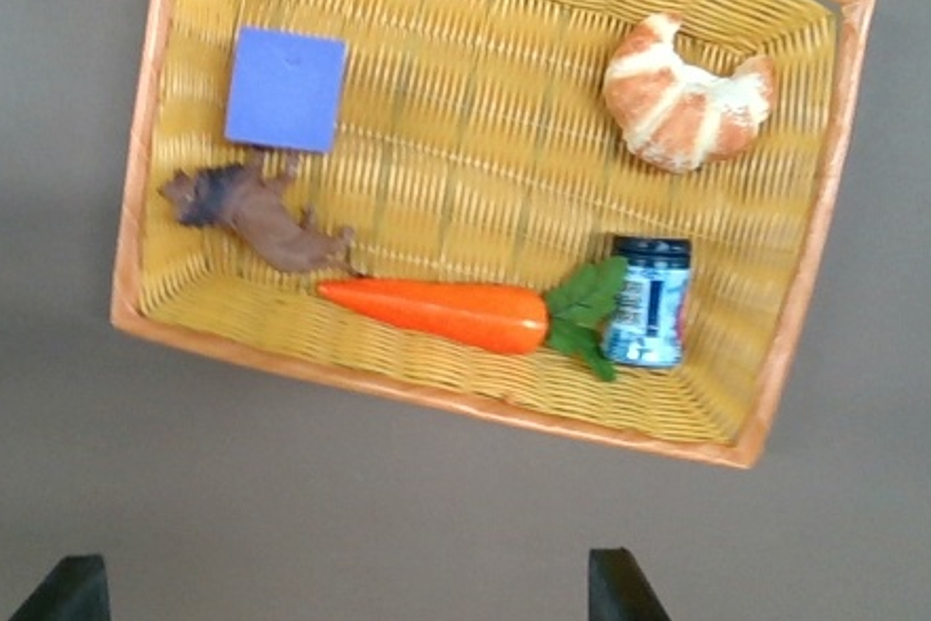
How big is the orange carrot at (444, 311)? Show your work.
Physical span ≈ 13.8 cm
Edge pixels: (324, 296), (546, 324)
Apparent span = sqrt((546 - 324)^2 + (324 - 296)^2) = 224 px
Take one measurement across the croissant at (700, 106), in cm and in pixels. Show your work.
Physical span ≈ 9.4 cm
Edge pixels: (608, 65), (757, 131)
Apparent span = sqrt((757 - 608)^2 + (131 - 65)^2) = 163 px
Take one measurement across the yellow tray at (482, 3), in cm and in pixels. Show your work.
Physical span ≈ 39.5 cm
Edge pixels: (141, 71), (825, 235)
Apparent span = sqrt((825 - 141)^2 + (235 - 71)^2) = 703 px
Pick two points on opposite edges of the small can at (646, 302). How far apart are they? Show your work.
Physical span ≈ 7.6 cm
Edge pixels: (640, 366), (653, 240)
Apparent span = sqrt((653 - 640)^2 + (366 - 240)^2) = 127 px
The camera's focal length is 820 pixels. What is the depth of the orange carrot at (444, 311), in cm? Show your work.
Depth = focal length * physical span / apparent span = 820 * 13.8 / 224 = 50.5 cm
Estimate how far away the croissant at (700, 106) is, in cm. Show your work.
Depth = focal length * physical span / apparent span = 820 * 9.4 / 163 = 47.3 cm
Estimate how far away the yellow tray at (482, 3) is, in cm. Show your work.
Depth = focal length * physical span / apparent span = 820 * 39.5 / 703 = 46.1 cm
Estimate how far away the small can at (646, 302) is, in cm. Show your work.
Depth = focal length * physical span / apparent span = 820 * 7.6 / 127 = 49.1 cm
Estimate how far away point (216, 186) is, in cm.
45.9
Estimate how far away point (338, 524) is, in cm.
55.2
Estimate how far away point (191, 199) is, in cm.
45.5
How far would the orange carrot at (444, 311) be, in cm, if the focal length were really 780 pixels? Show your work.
Depth = focal length * physical span / apparent span = 780 * 13.8 / 224 = 48.1 cm
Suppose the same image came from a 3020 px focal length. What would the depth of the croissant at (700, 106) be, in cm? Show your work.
Depth = focal length * physical span / apparent span = 3020 * 9.4 / 163 = 174.2 cm
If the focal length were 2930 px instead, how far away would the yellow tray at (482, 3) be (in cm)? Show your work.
Depth = focal length * physical span / apparent span = 2930 * 39.5 / 703 = 164.6 cm
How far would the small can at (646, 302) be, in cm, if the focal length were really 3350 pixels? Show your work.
Depth = focal length * physical span / apparent span = 3350 * 7.6 / 127 = 200.5 cm
